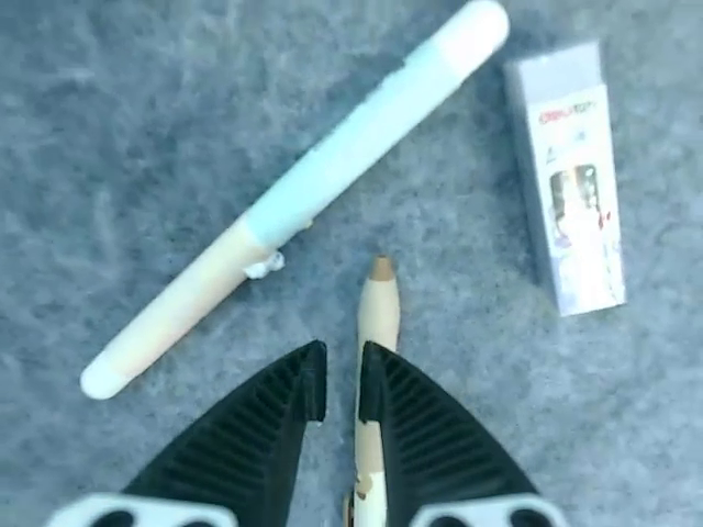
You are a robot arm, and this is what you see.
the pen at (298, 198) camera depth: 12 cm.
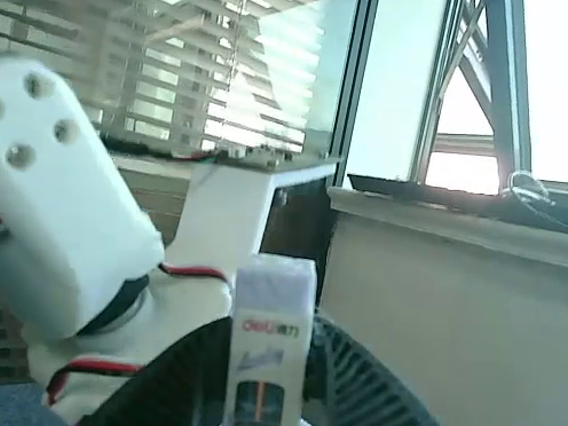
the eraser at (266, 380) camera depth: 11 cm.
